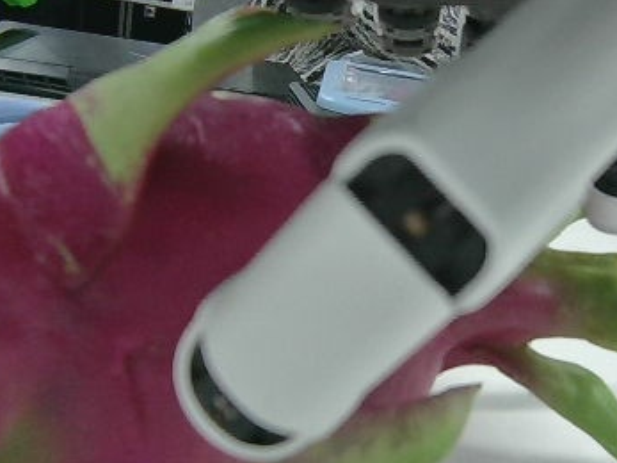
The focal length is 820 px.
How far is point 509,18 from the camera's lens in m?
0.07

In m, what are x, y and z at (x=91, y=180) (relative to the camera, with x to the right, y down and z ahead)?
(-0.033, -0.008, 0.133)

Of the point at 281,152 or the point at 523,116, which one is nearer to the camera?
the point at 523,116

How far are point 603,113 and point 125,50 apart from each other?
98.5cm

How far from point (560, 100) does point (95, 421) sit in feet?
0.32

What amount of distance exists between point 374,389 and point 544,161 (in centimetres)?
9.2

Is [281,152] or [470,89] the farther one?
[281,152]

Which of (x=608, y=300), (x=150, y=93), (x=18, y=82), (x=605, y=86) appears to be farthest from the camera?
(x=18, y=82)

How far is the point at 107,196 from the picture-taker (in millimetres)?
133

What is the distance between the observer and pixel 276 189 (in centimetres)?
14.3

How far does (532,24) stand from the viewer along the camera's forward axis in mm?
72

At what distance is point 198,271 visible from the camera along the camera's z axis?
0.14m

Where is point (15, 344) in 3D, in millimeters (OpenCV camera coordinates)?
(-44, 17, 132)

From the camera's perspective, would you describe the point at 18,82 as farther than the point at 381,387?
Yes

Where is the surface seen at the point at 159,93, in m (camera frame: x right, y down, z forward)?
(-0.024, -0.022, 0.136)

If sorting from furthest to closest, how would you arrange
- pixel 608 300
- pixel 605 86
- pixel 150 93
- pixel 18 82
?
pixel 18 82
pixel 608 300
pixel 150 93
pixel 605 86

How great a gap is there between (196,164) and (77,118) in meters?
0.02

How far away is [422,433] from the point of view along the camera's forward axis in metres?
0.16

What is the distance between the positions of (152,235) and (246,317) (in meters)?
0.06

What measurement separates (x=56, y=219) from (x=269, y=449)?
0.217 feet

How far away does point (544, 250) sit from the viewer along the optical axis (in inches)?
7.40

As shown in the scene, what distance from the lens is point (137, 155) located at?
0.13 metres

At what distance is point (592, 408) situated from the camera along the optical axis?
19.8cm
